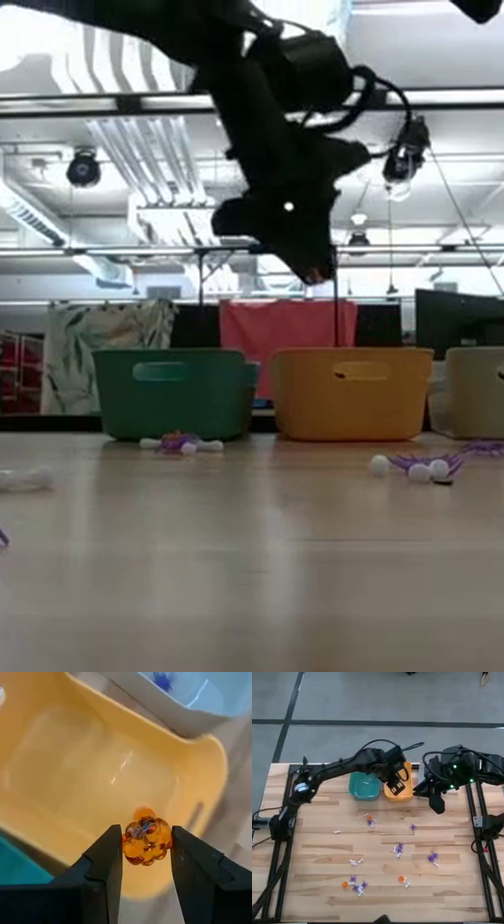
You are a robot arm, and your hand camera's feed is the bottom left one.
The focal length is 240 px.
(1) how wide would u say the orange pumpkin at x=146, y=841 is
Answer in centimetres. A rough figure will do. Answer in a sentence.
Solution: The physical width of the orange pumpkin at x=146, y=841 comes out to 2 centimeters.
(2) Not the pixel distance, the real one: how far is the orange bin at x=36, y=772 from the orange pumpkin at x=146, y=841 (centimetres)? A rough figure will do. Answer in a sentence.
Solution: The direct distance between the orange bin at x=36, y=772 and the orange pumpkin at x=146, y=841 works out to 19 centimeters.
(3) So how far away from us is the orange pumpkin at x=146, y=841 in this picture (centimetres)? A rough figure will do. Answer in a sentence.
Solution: From the viewpoint of this photo, the orange pumpkin at x=146, y=841 is 10 centimeters away.
